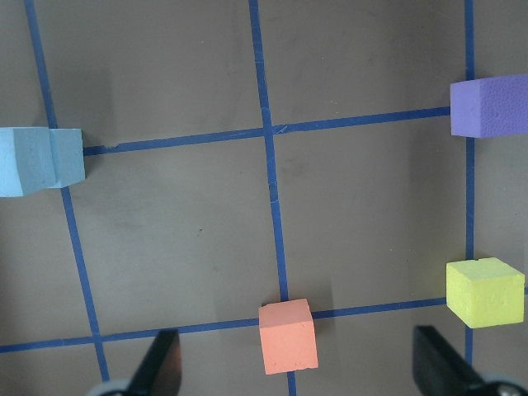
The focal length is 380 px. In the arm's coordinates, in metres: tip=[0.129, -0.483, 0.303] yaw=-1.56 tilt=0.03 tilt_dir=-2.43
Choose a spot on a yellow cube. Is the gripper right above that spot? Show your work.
Yellow cube: pixel (484, 293)
Going straight down, the gripper lands at: (271, 211)
Offset right in the image ≈ 0.236 m
Offset up in the image ≈ -0.090 m
Image right, in the arm's axes = (cos(yaw), sin(yaw)) = (cos(-1.56), sin(-1.56)) = (0.011, -1.000)
Image up, in the arm's axes = (-sin(yaw), cos(yaw)) = (1.000, 0.011)
Move = offset right × image right + offset up × image up = 0.236 × (0.011, -1.000) + (-0.090) × (1.000, 0.011) = (-0.087, -0.237) m
Goal = tip + move = (0.129, -0.483) + (-0.087, -0.237) = (0.042, -0.720) m
Length of the move = √((-0.087)² + (-0.237)²) = 0.252 m
Lined up (within 0.02 m)? 0.252 ≥ 0.02, so no
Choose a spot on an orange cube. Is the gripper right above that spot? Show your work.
Orange cube: pixel (286, 329)
Going straight down, the gripper lands at: (271, 211)
Offset right in the image ≈ 0.014 m
Offset up in the image ≈ -0.127 m
Image right, in the arm's axes = (cos(yaw), sin(yaw)) = (cos(-1.56), sin(-1.56)) = (0.011, -1.000)
Image up, in the arm's axes = (-sin(yaw), cos(yaw)) = (1.000, 0.011)
Move = offset right × image right + offset up × image up = 0.014 × (0.011, -1.000) + (-0.127) × (1.000, 0.011) = (-0.127, -0.015) m
Goal = tip + move = (0.129, -0.483) + (-0.127, -0.015) = (0.002, -0.498) m
Length of the move = √((-0.127)² + (-0.015)²) = 0.128 m
Lined up (within 0.02 m)? 0.128 ≥ 0.02, so no
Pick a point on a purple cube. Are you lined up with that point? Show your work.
Purple cube: pixel (488, 106)
Going straight down, the gripper lands at: (271, 211)
Offset right in the image ≈ 0.218 m
Offset up in the image ≈ 0.114 m
Image right, in the arm's axes = (cos(yaw), sin(yaw)) = (cos(-1.56), sin(-1.56)) = (0.011, -1.000)
Image up, in the arm's axes = (-sin(yaw), cos(yaw)) = (1.000, 0.011)
Move = offset right × image right + offset up × image up = 0.218 × (0.011, -1.000) + 0.114 × (1.000, 0.011) = (0.116, -0.217) m
Goal = tip + move = (0.129, -0.483) + (0.116, -0.217) = (0.245, -0.700) m
Length of the move = √(0.116² + (-0.217)²) = 0.246 m
Lined up (within 0.02 m)? 0.246 ≥ 0.02, so no
